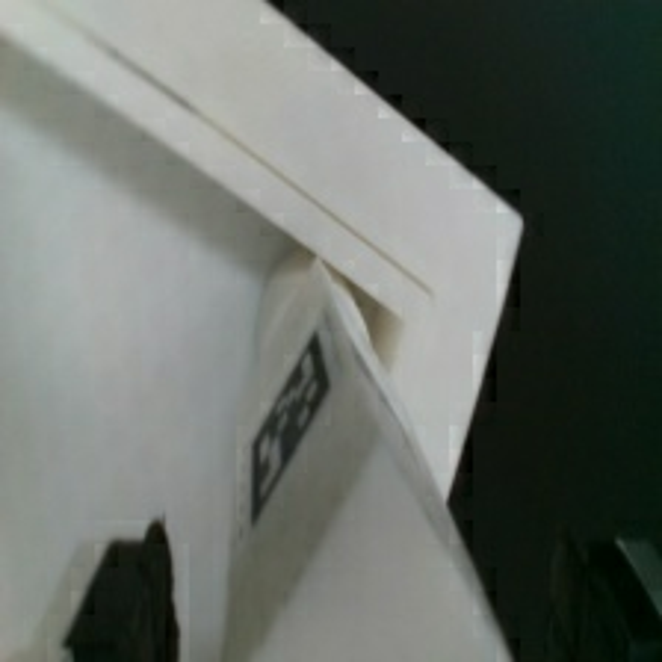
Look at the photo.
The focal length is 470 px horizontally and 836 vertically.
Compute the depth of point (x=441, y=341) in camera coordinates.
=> 13.9 centimetres
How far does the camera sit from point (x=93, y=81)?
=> 11.2 centimetres
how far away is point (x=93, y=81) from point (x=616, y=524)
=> 20.5 centimetres
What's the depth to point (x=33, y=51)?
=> 10.9 centimetres
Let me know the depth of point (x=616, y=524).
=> 19.1 centimetres
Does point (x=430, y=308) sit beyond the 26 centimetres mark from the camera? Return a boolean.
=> false
